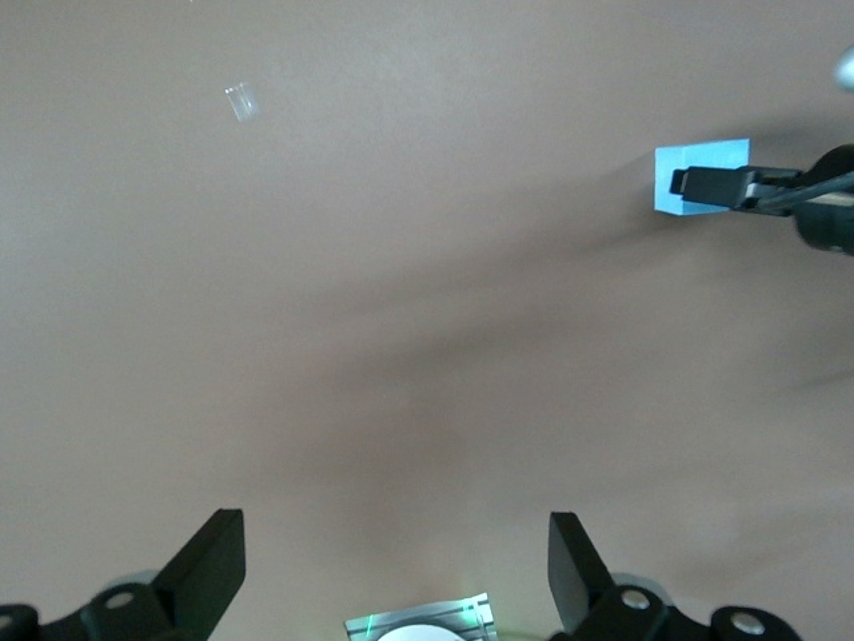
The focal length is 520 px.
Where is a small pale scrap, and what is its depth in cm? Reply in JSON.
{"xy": [242, 96], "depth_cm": 48.3}
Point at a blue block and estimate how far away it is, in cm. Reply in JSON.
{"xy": [725, 154], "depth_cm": 46.2}
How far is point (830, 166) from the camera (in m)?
0.343
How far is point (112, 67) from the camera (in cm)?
47.3
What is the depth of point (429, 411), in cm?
59.7
